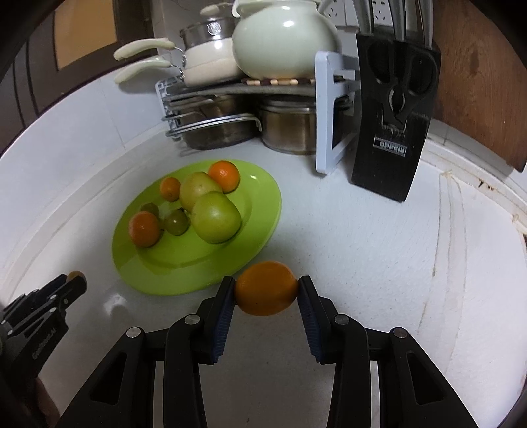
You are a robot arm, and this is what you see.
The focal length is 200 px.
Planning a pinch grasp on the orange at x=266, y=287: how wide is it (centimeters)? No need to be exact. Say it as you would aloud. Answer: four centimetres
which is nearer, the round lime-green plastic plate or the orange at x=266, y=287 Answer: the orange
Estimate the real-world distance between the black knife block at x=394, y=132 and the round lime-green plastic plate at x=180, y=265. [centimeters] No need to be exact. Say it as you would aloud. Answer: twenty-seven centimetres
